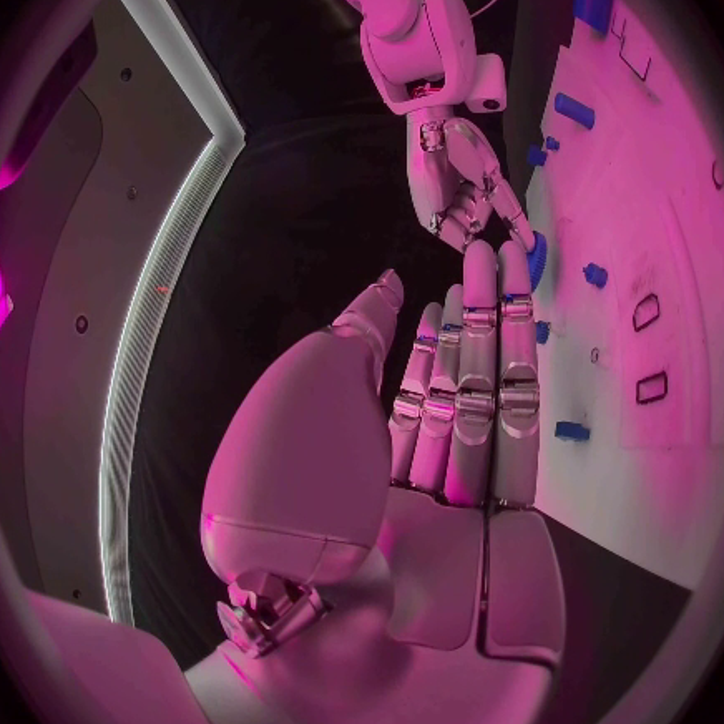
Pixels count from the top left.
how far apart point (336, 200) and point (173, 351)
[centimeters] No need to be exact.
94 centimeters or so.
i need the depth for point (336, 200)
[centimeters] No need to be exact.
About 81 centimeters.
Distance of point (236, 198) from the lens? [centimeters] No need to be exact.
Maybe 90 centimeters.
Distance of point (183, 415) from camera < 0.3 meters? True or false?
false
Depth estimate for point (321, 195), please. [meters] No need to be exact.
Point (321, 195) sits about 0.82 meters away.
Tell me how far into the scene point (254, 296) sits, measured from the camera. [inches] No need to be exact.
32 inches, roughly.
